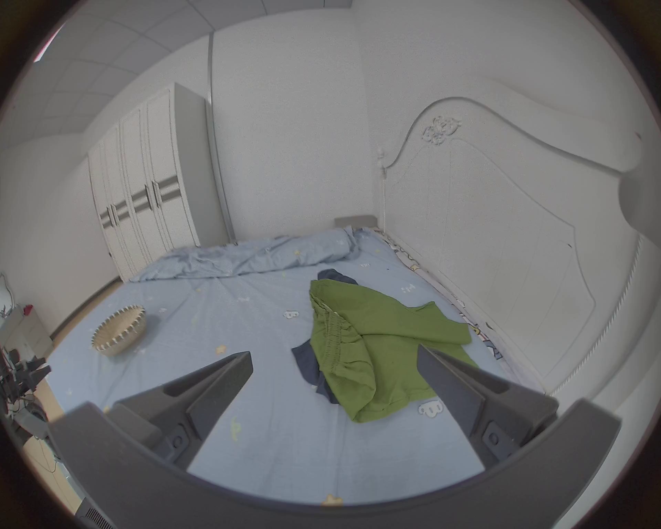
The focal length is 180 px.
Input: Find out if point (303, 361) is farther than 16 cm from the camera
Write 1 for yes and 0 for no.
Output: 1
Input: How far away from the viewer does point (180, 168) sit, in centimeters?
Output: 106.4
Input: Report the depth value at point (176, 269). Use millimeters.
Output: 880
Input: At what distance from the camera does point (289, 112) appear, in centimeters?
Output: 135.0
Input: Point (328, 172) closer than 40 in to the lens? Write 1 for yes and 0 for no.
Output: 0
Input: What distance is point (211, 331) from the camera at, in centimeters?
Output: 48.8
